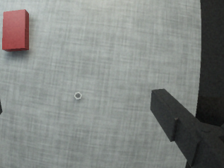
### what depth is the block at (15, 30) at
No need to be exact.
25 cm

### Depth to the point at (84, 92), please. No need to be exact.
28 cm

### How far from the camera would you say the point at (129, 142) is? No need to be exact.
29 cm

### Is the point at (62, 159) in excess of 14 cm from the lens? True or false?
true

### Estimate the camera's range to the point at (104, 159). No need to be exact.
28 cm

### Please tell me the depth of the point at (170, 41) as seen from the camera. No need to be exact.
29 cm

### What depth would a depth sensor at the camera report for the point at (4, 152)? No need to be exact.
26 cm

